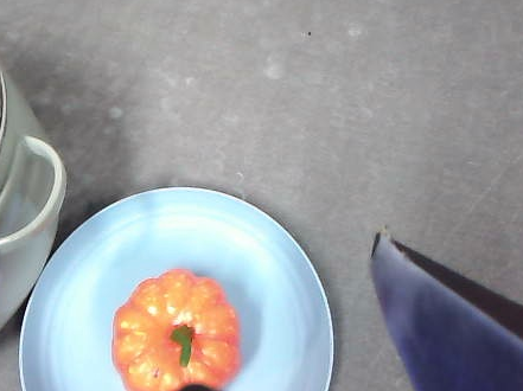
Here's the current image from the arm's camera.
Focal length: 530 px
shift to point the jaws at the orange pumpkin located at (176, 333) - Left 0in, then down 5in
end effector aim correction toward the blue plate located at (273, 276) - Right 2in, then down 6in
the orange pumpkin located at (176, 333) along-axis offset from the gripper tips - 5in
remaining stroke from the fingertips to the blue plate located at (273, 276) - 8in
